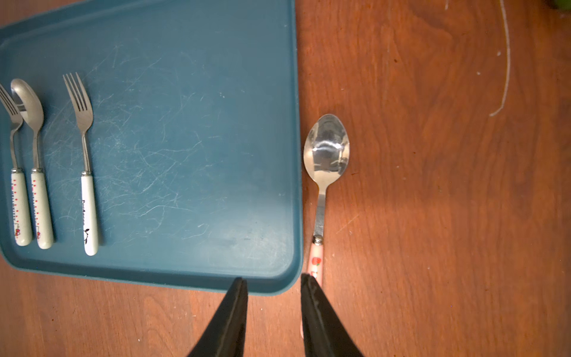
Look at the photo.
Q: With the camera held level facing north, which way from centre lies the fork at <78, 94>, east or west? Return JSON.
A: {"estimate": "west"}
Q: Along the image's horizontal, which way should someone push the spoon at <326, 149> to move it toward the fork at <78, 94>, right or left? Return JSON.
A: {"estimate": "left"}
